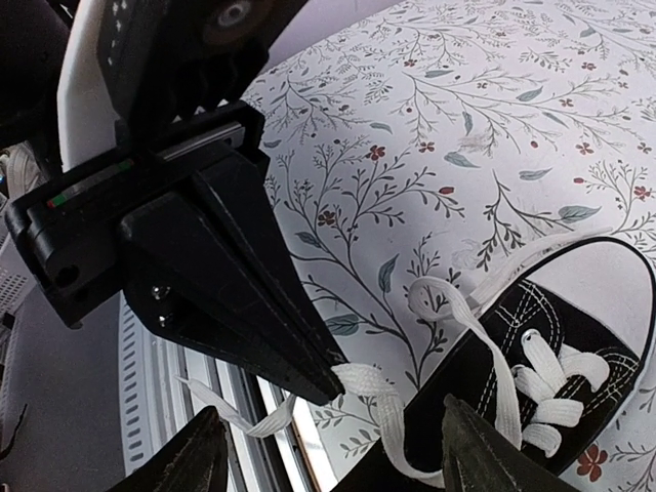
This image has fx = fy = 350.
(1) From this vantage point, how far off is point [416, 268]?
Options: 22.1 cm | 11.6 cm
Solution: 22.1 cm
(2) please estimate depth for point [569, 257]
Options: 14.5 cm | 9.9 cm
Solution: 14.5 cm
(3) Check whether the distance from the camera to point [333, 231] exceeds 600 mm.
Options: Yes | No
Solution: No
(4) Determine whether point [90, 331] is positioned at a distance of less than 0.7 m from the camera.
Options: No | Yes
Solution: Yes
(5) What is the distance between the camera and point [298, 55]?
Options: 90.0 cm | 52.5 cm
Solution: 52.5 cm
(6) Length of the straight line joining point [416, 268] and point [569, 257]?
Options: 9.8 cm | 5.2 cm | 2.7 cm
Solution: 9.8 cm
